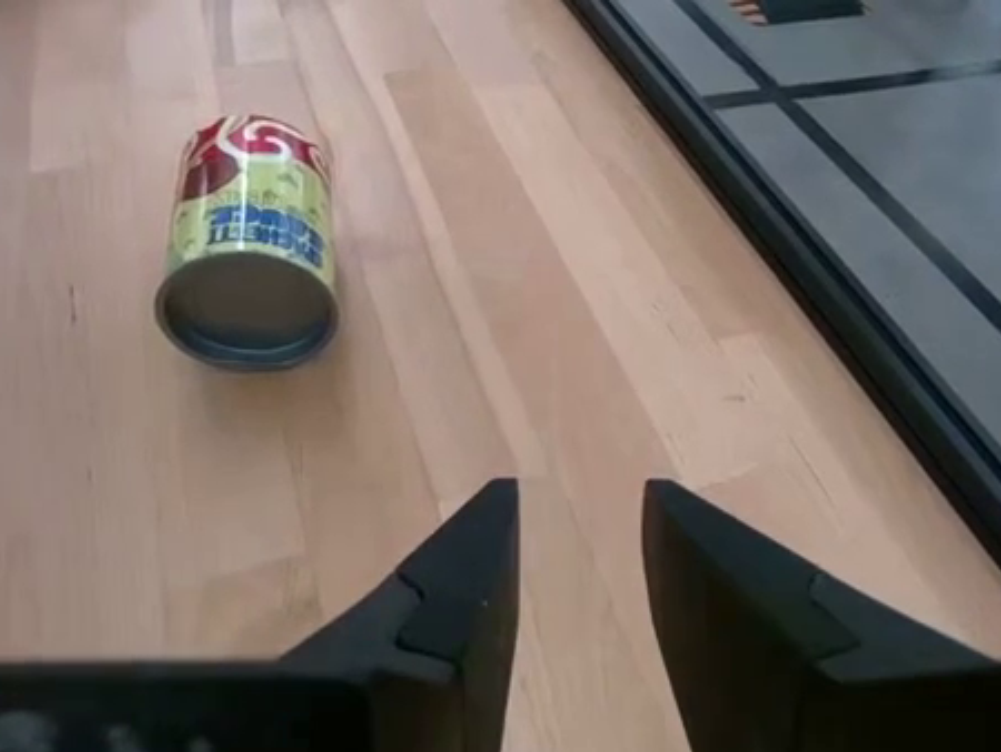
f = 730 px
In this image, is the can narrower than 0.1 metres? Answer yes or no.
Yes
How long is the can please?
The real-world length of the can comes to approximately 0.101 metres.
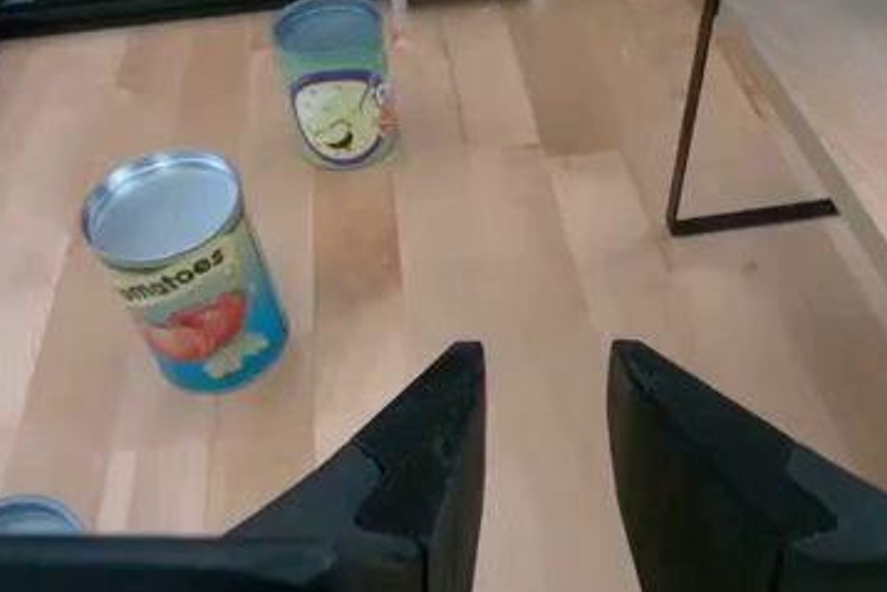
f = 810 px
In this image, is the round grey lid at <167, 201> narrower than 0.1 metres? Answer yes or no.
Yes
